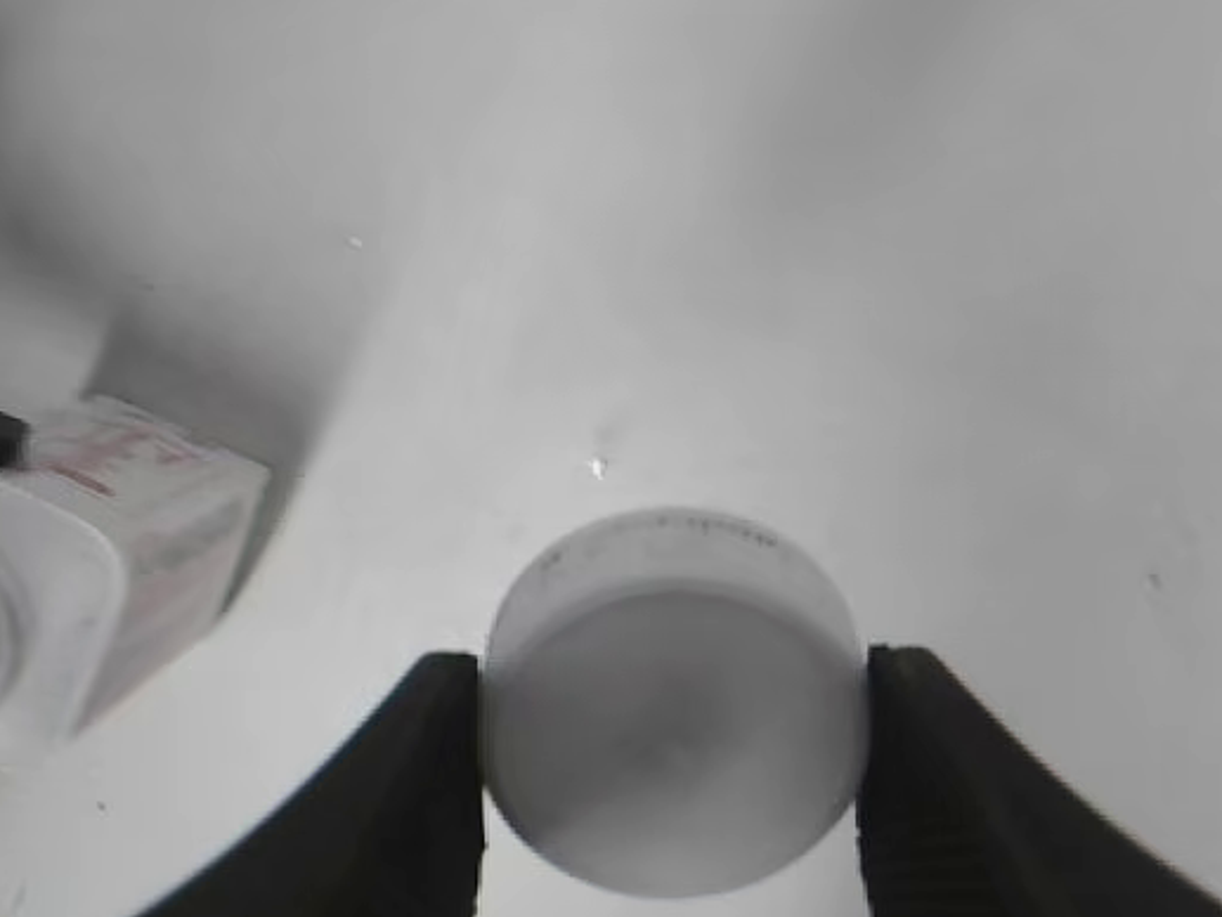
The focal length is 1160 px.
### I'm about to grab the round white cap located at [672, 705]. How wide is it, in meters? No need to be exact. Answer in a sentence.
A gripper closing on the round white cap located at [672, 705] needs an opening of about 0.04 m.

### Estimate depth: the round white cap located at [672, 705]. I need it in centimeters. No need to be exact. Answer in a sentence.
In camera coordinates, the round white cap located at [672, 705] has a depth of 11 cm.

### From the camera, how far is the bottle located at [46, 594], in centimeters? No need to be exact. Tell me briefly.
The depth of the bottle located at [46, 594] is 22 cm.

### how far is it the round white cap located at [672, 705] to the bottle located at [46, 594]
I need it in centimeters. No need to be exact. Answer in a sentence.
Measured point to point, the round white cap located at [672, 705] and the bottle located at [46, 594] are 16 cm apart.

